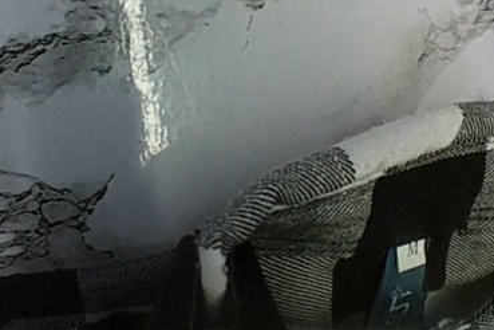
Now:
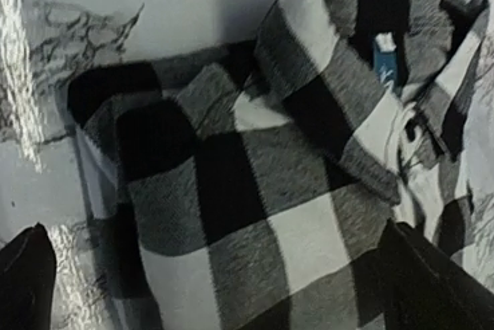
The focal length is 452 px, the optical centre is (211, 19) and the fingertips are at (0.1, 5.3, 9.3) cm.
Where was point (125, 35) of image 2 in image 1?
[88, 211]
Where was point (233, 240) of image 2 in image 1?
out of view
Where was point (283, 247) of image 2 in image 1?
out of view
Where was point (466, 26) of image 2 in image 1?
out of view
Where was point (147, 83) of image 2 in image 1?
[66, 306]
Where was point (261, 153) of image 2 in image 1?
out of view
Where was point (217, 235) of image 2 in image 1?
out of view
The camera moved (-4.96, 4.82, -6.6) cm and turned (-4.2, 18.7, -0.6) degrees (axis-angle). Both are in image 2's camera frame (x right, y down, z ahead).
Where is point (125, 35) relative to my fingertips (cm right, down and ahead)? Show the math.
In image 1: (88, 211)
Lens distortion: noticeable, but triangulation still works here
With the camera's turn undone = (88, 211) rotated by (4.2, -18.7, 0.6) degrees = (-88, 198)
Shift in x = -88 - 125 = -213 px
Pixels from centre = -88 - 211 = -299 px
Depth = (focal length * move right - pixels from centre * move ahead) / shift = (452 * (-4.96) - (-299) * (-6.6)) / (-213) = (-2241.92 - 1973.4) / (-213) = -4215.32 / (-213) = 19.8 cm
Right of the camera = (x - centre x) * depth / focal length = (125 - 211) * 19.8 / 452 = -3.8 cm
Down from the camera = (y - centre y) * depth / focal length = (35 - 19) * 19.8 / 452 = 0.7 cm
From the fingertips = (right, down, depth) - fingertips = (-3.8, 0.7, 19.8) - (0.1, 5.3, 9.3) = (-3.9, -4.6, 10.5) cm
Between the fingers? no
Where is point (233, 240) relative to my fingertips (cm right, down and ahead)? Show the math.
In image 1: out of view, so can't triangulate
Depth ≈ 14.6 cm
Right of the camera ≈ 0.8 cm
Down from the camera ≈ 7.7 cm
From the fingertips = (right, down, depth) - fingertips = (0.8, 7.7, 14.6) - (0.1, 5.3, 9.3) = (0.7, 2.4, 5.3) cm
Between the fingers? no
